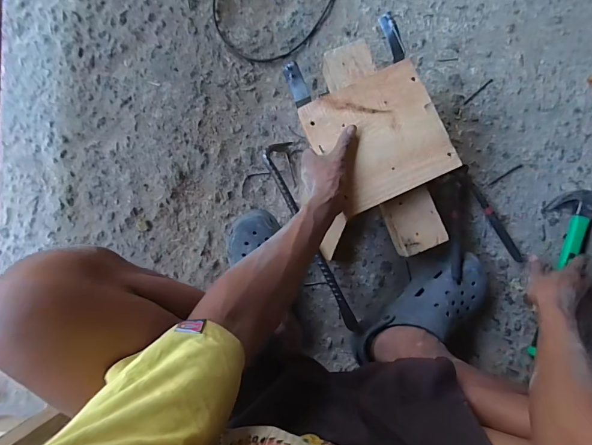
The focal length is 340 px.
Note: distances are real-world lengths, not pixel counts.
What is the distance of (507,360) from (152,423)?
67.6 centimetres

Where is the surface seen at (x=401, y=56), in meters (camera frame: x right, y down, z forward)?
(0.179, -0.278, 0.581)

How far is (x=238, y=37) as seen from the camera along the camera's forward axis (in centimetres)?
73.2

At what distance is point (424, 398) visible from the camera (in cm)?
47.2

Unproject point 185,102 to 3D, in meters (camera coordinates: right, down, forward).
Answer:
(-0.231, -0.250, 0.737)

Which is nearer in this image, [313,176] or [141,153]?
[313,176]

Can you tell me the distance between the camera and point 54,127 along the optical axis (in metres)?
0.771

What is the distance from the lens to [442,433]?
0.440 meters

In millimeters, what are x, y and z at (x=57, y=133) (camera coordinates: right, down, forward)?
(-515, -192, 770)

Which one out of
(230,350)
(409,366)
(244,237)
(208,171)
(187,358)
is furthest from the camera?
(208,171)

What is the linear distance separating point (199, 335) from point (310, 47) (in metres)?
0.624

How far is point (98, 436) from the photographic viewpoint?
20.8cm

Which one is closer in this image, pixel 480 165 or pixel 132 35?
pixel 480 165

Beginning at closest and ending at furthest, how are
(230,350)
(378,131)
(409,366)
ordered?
(230,350) → (409,366) → (378,131)

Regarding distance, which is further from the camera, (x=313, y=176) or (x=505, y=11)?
(x=505, y=11)

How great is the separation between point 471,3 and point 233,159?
567 millimetres

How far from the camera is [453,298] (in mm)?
583

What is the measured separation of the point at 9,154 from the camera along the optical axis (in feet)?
2.529

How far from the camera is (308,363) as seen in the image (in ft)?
1.603

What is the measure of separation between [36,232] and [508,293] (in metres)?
0.986

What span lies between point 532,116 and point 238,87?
0.587m

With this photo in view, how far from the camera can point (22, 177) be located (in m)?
0.773

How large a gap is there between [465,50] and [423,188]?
1.044ft
